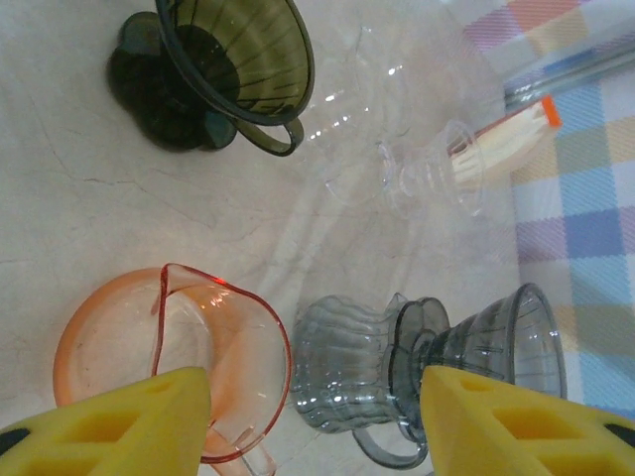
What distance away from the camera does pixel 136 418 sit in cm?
6.7

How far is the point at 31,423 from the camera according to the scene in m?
0.064

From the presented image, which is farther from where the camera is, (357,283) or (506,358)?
(357,283)

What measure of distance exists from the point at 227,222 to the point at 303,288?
0.089m

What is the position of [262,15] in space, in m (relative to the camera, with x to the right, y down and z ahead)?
(-0.031, -0.143, 0.246)

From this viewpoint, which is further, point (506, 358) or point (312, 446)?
point (312, 446)

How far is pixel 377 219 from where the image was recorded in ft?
1.399

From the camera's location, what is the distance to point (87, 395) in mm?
207

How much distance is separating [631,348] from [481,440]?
2.644 feet

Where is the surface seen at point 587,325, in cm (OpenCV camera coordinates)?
(50.7, 15.9, 70.7)

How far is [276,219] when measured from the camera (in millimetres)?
320

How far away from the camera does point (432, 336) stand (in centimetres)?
27.6

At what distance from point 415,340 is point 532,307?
0.078m

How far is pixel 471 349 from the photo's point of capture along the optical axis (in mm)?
218

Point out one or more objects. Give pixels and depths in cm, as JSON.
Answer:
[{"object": "olive dripper", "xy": [233, 64], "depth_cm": 26.5}, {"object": "pack", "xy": [501, 139], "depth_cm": 54.2}, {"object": "ribbed grey carafe", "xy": [342, 372], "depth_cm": 27.3}]

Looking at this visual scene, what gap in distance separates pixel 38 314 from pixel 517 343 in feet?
0.952

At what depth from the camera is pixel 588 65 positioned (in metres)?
0.767

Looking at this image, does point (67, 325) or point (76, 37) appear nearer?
point (67, 325)
